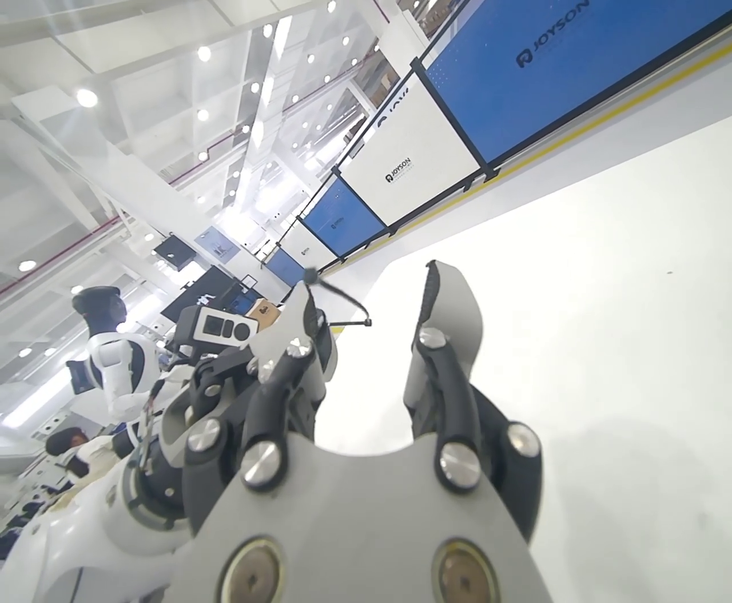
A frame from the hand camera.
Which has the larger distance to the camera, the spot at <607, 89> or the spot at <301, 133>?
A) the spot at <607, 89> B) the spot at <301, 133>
B
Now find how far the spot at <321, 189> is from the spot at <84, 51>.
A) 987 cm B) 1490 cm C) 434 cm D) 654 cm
C
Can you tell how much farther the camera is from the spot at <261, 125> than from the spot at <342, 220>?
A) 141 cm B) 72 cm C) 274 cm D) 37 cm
C
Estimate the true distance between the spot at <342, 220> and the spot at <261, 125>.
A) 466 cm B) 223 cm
A
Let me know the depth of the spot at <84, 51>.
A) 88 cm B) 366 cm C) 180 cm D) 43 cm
B
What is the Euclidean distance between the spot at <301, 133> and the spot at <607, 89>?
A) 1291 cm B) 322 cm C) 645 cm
C
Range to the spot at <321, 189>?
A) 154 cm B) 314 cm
B
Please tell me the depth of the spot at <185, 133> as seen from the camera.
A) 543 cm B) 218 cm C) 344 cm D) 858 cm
A
